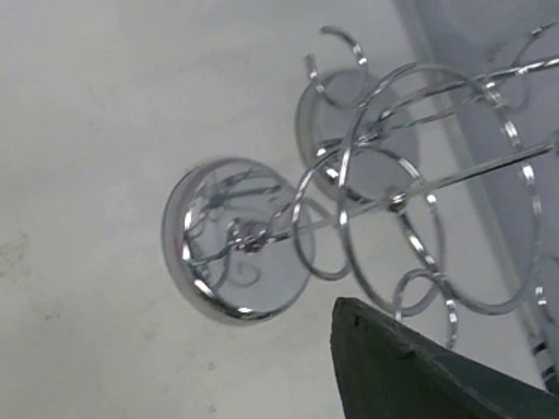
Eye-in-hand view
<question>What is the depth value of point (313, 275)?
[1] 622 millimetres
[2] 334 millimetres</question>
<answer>[1] 622 millimetres</answer>
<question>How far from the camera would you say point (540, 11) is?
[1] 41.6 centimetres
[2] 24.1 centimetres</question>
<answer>[1] 41.6 centimetres</answer>
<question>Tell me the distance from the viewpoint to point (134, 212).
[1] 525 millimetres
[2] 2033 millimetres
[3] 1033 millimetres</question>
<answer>[1] 525 millimetres</answer>
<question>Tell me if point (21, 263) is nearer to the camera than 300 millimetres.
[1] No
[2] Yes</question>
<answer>[1] No</answer>
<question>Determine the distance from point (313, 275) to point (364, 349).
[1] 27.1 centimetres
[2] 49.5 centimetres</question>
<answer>[2] 49.5 centimetres</answer>
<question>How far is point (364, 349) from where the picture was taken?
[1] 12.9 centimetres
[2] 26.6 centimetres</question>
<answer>[1] 12.9 centimetres</answer>
